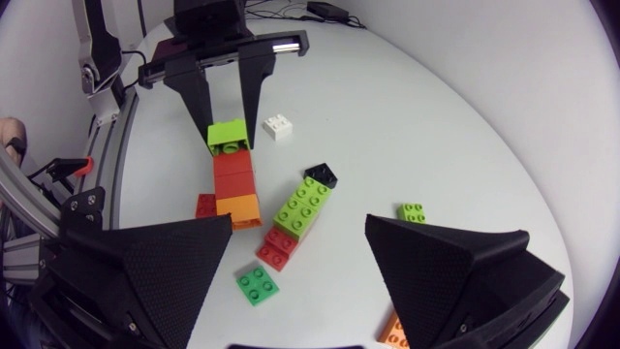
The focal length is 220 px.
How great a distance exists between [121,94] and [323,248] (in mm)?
442

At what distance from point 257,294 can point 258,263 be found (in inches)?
1.62

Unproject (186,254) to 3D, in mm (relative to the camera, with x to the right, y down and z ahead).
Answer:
(-40, 32, 65)

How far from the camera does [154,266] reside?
0.048 metres

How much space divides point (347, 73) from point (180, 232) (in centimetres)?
53.2

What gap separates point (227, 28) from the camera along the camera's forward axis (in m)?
0.148

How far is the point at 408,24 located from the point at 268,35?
770mm

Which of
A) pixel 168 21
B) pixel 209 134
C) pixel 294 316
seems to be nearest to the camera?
pixel 209 134

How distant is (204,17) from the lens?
12.1 centimetres

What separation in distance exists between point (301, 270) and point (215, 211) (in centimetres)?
11.5

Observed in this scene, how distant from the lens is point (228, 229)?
0.107 metres

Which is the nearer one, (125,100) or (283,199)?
(283,199)

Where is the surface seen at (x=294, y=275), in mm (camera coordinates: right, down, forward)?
(-8, 120, 213)

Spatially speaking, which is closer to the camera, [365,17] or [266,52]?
[266,52]

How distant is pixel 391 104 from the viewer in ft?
1.443

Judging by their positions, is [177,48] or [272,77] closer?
[272,77]

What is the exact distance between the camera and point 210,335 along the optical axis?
158 mm

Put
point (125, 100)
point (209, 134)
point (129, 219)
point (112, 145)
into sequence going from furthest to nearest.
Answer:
1. point (125, 100)
2. point (112, 145)
3. point (129, 219)
4. point (209, 134)

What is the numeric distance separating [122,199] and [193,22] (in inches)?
10.38

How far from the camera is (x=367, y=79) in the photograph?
0.502 meters

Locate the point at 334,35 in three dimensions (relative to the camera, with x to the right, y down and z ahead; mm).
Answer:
(122, -474, 716)

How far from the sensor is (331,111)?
1.294 ft

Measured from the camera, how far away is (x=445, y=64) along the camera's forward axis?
0.579 metres
